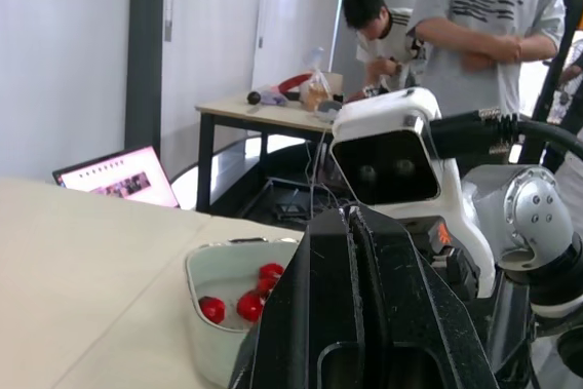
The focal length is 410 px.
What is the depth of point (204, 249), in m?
0.417
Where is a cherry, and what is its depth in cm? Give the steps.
Pixel: (250, 304)
Opposite edges: (244, 317), (257, 292)
Apparent size = sqrt((257 - 244)^2 + (317 - 292)^2) = 28 px
Physical size ≈ 2.7 cm
Depth = focal length * physical size / apparent size = 410 * 2.7 / 28 = 39.5 cm
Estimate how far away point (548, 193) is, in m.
0.262
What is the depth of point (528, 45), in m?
1.137
